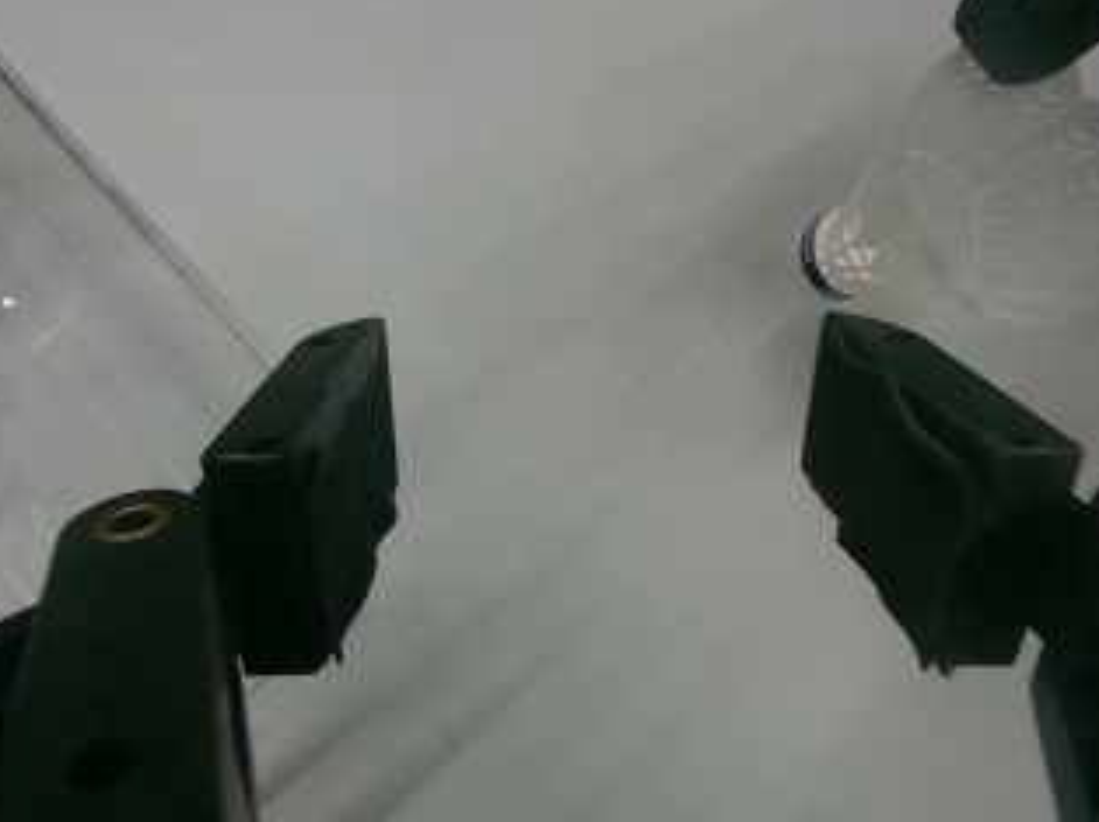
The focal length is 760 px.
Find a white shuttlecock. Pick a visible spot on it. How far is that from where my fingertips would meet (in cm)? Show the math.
Where the fingertips would meet: pixel (583, 369), depth ≈ 10.8 cm
White shuttlecock: pixel (985, 218), depth ≈ 18.3 cm
Ahead = object depth − fingertip depth = 18.3 − 10.8 = 7.5 cm
Right of the fingertips ≈ 10.1 cm
Down from the fingertips ≈ -4.0 cm
Total distance = √(ahead² + right² + down²) = √(7.5² + 10.1² + (-4.0)²) = 13.2 cm
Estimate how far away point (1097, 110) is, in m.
0.170
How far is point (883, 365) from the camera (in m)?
0.091
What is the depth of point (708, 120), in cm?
29.6
